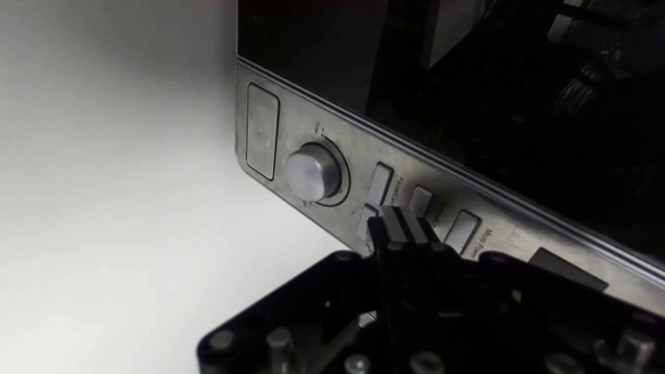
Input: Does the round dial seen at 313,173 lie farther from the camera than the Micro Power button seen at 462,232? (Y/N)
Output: Y.
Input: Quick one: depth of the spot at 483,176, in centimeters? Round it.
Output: 15 centimeters from the camera.
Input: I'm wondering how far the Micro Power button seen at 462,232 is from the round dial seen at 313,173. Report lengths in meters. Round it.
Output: About 0.08 meters.
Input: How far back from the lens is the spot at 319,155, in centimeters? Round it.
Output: Around 20 centimeters.
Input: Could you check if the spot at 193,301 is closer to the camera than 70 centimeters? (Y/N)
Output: Y.
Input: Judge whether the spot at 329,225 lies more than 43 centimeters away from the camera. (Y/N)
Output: N.
